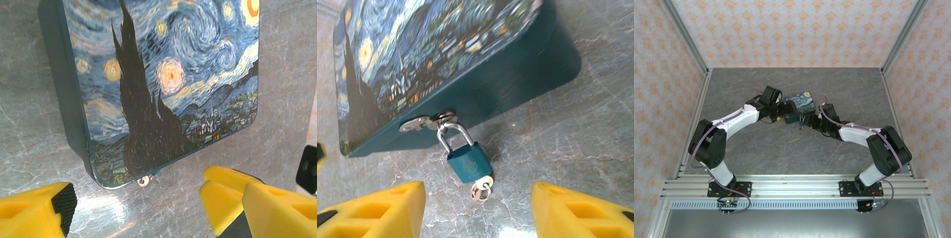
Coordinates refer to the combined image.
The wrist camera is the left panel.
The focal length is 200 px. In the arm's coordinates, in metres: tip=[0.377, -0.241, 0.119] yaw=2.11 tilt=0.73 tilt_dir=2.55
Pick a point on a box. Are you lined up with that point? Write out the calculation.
Box: pixel (168, 74)
Spot straight below the gripper: (127, 171)
Offset right in the picture ≈ 0.032 m
Offset up in the picture ≈ 0.058 m
Picture right, in the arm's axes = (cos(yaw), sin(yaw)) = (cos(2.11), sin(2.11)) = (-0.513, 0.858)
Picture up, in the arm's axes = (-sin(yaw), cos(yaw)) = (-0.858, -0.513)
Move = offset right × picture right + offset up × picture up = 0.032 × (-0.513, 0.858) + 0.058 × (-0.858, -0.513) = (-0.066, -0.002) m
Goal = tip + move = (0.377, -0.241) + (-0.066, -0.002) = (0.311, -0.243) m
Distance to move = √((-0.066)² + (-0.002)²) = 0.066 m
Lined up (within 0.02 m)? 0.066 ≥ 0.02, so no
